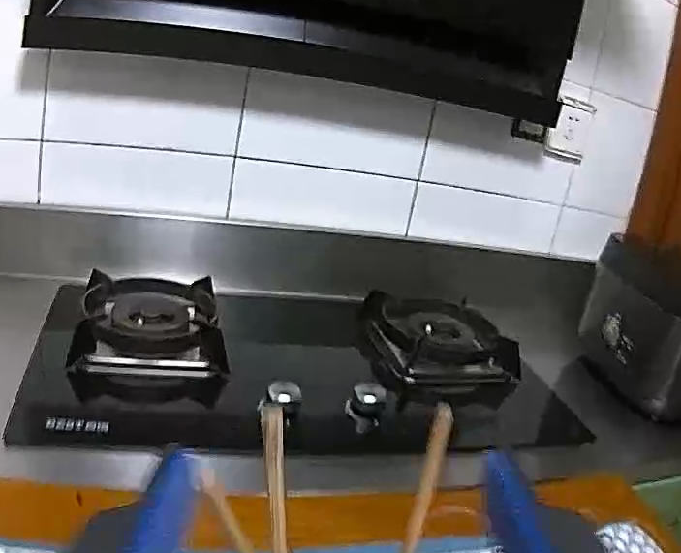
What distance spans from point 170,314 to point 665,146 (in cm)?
102.8

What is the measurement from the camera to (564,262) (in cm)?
118.5

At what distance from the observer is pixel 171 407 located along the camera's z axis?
2.182 ft

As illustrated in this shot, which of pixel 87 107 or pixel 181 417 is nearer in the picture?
pixel 181 417

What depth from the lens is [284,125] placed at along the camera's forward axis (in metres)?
0.967

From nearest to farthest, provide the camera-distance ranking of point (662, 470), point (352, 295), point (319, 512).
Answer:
point (319, 512) → point (662, 470) → point (352, 295)

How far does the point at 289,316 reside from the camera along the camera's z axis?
961 mm

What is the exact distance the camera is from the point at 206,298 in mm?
837

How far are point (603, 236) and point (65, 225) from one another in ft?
3.493

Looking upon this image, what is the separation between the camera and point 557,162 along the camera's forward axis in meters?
1.116

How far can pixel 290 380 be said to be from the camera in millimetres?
777

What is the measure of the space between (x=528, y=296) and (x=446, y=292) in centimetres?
19.1

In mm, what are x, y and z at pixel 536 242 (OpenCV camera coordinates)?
(399, -72, 1174)

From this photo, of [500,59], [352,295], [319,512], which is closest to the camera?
[319,512]

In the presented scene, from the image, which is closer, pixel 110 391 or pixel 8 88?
pixel 110 391

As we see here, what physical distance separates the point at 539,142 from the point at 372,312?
480mm

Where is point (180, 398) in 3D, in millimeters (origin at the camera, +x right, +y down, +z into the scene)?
(-191, 145, 687)

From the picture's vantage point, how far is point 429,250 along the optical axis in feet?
3.589

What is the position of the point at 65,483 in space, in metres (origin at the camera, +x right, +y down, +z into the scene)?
(-0.265, 0.196, 0.505)

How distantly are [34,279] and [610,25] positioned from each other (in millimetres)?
1171

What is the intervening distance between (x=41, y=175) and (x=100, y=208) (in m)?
0.118

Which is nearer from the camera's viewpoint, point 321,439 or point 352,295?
point 321,439

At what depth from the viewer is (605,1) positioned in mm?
1010
